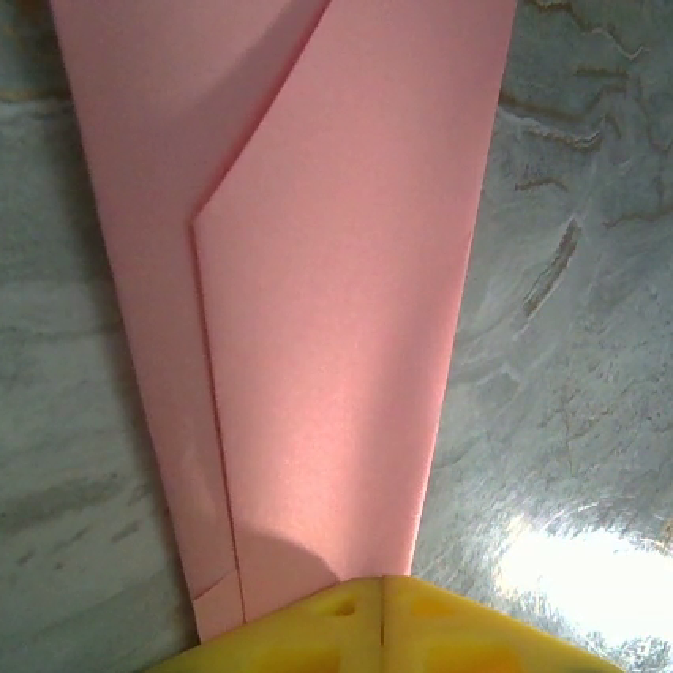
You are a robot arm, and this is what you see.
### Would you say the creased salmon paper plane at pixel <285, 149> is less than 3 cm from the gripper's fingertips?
no

